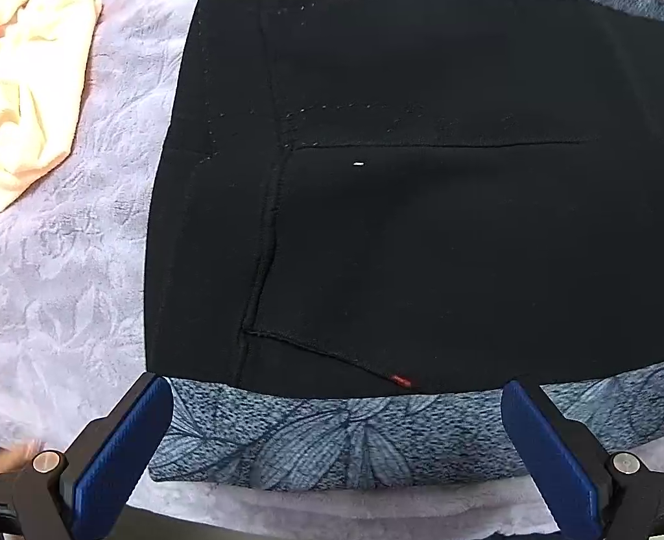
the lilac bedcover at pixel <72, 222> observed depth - 24.2 cm.
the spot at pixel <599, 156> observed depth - 21.9 cm.
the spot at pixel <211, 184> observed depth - 23.2 cm.
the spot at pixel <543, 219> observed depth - 21.6 cm.
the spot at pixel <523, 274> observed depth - 21.1 cm.
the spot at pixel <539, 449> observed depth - 8.4 cm.
